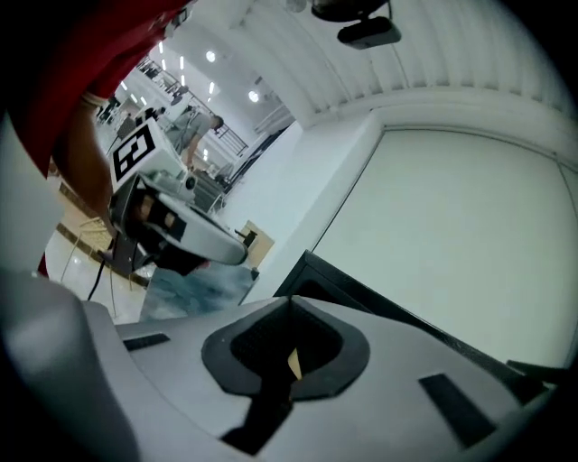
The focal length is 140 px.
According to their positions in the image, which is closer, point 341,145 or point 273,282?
point 273,282

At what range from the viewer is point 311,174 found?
106.1 cm

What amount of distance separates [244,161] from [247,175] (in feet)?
11.990

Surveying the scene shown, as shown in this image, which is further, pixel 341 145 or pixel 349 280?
pixel 341 145

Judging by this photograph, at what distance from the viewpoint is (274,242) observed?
0.908m

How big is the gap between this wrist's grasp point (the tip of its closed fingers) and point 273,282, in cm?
81.3

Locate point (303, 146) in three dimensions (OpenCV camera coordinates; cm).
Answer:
(16.1, -103.0, 152.7)

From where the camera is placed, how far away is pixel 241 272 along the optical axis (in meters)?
0.719

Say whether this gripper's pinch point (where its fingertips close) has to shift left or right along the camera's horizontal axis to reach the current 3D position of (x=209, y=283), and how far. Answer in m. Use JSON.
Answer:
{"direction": "left", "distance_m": 0.416}

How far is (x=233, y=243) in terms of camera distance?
5.06 inches

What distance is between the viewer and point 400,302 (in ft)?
1.511

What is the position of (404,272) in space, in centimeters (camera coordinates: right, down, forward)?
(52.8, 20.1, 51.4)

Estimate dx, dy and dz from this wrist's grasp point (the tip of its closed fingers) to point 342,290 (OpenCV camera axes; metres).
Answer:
(0.072, 0.022, 0.049)

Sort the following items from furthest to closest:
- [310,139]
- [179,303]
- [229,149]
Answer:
[229,149]
[310,139]
[179,303]

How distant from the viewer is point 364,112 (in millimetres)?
1135

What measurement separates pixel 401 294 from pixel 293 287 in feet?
1.944

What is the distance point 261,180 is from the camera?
1.786 m

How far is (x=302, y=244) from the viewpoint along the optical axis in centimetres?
89.5

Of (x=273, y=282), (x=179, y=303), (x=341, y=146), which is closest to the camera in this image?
(x=179, y=303)

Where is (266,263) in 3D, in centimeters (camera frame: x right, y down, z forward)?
(-15.0, 21.4, 83.5)

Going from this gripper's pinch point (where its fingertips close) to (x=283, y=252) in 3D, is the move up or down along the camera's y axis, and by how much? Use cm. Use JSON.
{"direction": "down", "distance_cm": 8.4}

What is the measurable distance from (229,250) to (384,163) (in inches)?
48.61

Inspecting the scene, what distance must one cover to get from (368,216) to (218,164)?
659.9cm

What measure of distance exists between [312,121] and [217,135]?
17.208ft

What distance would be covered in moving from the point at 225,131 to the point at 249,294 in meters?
6.809

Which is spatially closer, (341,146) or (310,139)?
(341,146)

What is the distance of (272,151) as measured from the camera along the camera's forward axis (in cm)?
237.6
